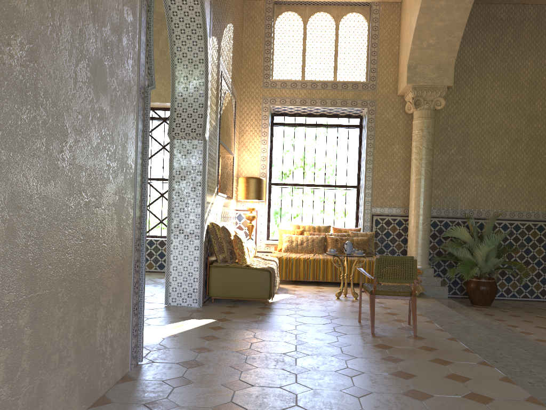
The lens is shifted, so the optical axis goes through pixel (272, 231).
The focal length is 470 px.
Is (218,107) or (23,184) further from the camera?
(218,107)

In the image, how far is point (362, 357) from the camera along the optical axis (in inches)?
234

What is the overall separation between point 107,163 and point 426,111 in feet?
33.8

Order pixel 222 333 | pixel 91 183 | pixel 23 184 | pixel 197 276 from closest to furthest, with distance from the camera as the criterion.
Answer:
pixel 23 184 < pixel 91 183 < pixel 222 333 < pixel 197 276

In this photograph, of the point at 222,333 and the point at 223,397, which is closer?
the point at 223,397

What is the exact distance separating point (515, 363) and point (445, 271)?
7.87m

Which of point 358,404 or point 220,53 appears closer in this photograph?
point 358,404

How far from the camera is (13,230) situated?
9.45 feet

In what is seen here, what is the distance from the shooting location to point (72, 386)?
3753mm

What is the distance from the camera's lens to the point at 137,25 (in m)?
4.91

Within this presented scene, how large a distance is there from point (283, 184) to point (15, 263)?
39.3ft

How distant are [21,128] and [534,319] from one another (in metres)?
11.2

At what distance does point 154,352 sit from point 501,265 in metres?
11.1

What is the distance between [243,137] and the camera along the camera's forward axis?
13.7 m

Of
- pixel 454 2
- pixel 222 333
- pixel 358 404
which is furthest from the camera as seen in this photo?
pixel 454 2

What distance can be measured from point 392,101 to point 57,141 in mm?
11685

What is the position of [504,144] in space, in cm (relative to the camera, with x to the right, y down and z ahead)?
(655, -245, 1337)

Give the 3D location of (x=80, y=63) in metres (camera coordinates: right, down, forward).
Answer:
(-1.50, -1.31, 3.67)

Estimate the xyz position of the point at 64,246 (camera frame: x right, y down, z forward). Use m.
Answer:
(-1.56, 0.12, 3.53)

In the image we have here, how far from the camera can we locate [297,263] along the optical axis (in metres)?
12.4

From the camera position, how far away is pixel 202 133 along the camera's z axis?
8.56m

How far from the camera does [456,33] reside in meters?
11.7

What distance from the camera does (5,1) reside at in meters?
2.72
